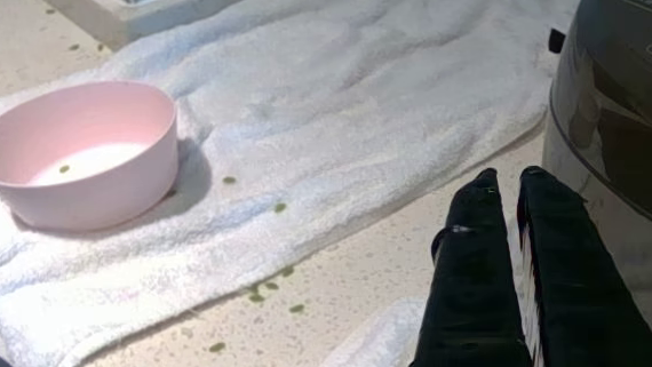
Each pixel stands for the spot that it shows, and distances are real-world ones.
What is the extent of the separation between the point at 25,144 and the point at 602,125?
1.294 feet

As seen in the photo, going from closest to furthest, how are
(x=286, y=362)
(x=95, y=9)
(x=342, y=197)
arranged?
(x=286, y=362), (x=342, y=197), (x=95, y=9)

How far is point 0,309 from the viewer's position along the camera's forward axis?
435 millimetres

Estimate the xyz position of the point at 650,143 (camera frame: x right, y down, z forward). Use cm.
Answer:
(10.2, -1.3, 21.9)

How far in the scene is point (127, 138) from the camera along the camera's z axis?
1.765 feet

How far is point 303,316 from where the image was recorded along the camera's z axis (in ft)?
1.331

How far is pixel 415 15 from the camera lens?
661 millimetres

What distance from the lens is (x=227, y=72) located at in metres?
0.604

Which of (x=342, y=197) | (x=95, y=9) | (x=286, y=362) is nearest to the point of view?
(x=286, y=362)

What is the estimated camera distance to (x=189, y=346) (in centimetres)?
39.8

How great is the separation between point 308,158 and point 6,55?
11.76 inches

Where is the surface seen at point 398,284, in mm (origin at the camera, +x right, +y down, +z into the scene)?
(41, 58, 416)

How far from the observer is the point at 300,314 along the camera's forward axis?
0.407 metres

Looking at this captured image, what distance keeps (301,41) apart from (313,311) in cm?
29.6

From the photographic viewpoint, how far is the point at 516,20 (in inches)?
25.26

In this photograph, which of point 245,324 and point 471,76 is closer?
point 245,324

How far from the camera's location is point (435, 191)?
0.481 m

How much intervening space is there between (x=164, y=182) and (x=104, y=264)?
0.062m

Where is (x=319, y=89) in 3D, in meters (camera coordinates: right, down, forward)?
(-0.003, -0.072, 0.579)

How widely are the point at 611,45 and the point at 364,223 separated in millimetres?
244

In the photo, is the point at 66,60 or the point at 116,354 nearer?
the point at 116,354

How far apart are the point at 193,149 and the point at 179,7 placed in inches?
6.56

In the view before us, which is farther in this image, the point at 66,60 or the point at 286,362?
the point at 66,60
